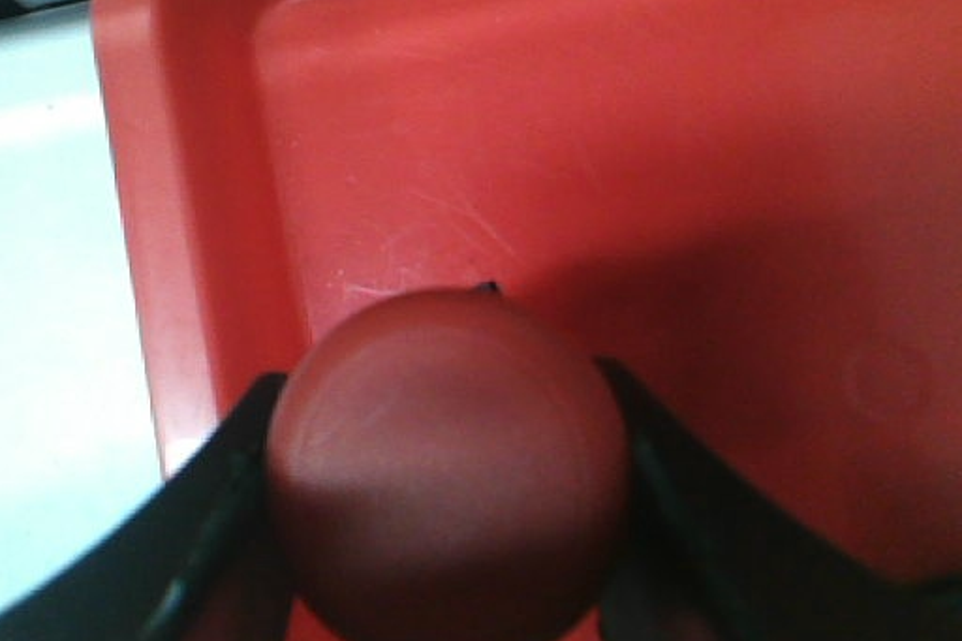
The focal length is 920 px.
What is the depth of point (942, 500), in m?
0.179
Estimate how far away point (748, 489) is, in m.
0.085
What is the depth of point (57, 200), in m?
0.203
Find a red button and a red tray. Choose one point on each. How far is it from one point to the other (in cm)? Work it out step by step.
Red button: pixel (446, 463), depth: about 8.5 cm
Red tray: pixel (739, 136), depth: about 19.4 cm
Gap in the image plane: about 7.2 cm
Depth gap = 19.4 - 8.5 = 10.9 cm
Total distance = sqrt(gap in the image plane^2 + depth gap^2) = sqrt(7.2^2 + 10.9^2) = 13.1 cm
